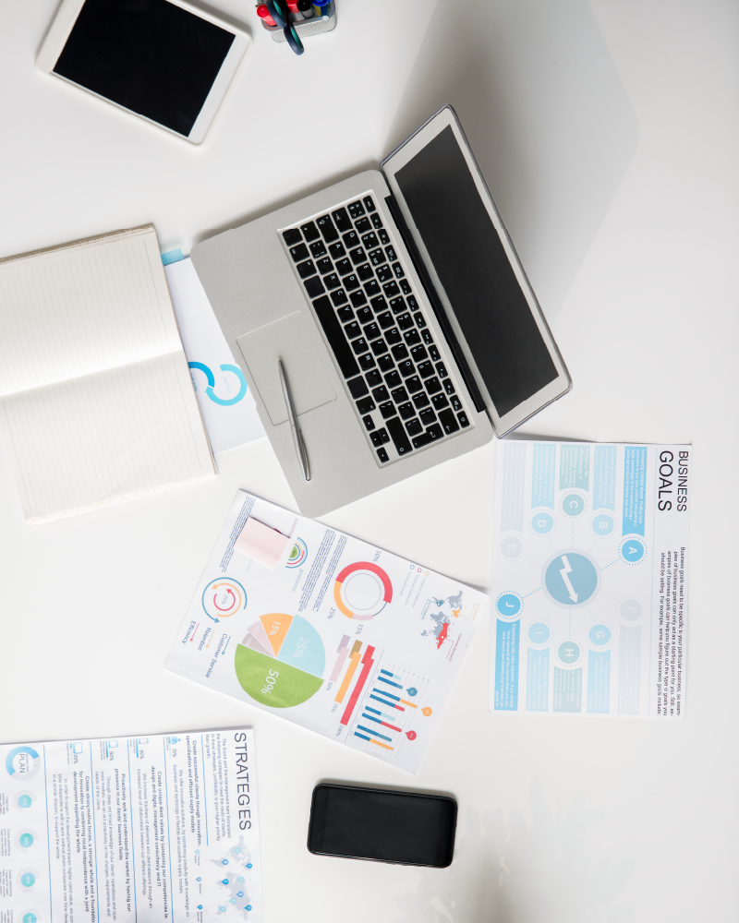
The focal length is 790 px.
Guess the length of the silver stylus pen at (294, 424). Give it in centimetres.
13.2 centimetres
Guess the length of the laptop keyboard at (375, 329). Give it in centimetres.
27.1 centimetres
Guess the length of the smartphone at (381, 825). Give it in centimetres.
16.2 centimetres
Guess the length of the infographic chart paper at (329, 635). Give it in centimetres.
30.8 centimetres
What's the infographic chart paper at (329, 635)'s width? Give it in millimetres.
217 millimetres
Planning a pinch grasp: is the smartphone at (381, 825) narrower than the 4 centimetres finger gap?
no
